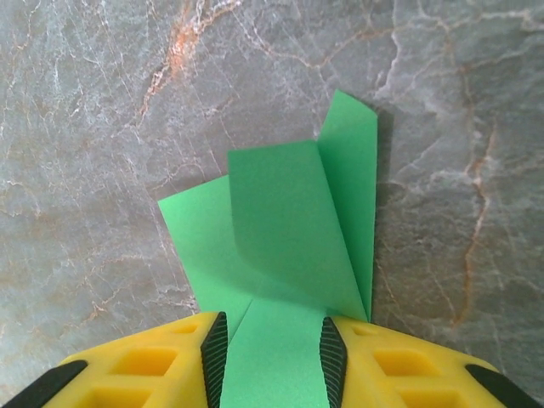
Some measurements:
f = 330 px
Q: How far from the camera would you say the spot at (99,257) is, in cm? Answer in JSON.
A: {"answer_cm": 16.4}
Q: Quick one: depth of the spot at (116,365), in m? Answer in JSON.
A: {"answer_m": 0.064}
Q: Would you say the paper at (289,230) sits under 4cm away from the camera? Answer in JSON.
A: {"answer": false}
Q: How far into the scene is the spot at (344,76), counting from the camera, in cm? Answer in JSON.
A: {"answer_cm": 7.3}
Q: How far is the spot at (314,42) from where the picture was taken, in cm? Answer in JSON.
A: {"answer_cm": 7.5}
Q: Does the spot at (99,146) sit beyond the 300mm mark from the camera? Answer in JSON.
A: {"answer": false}
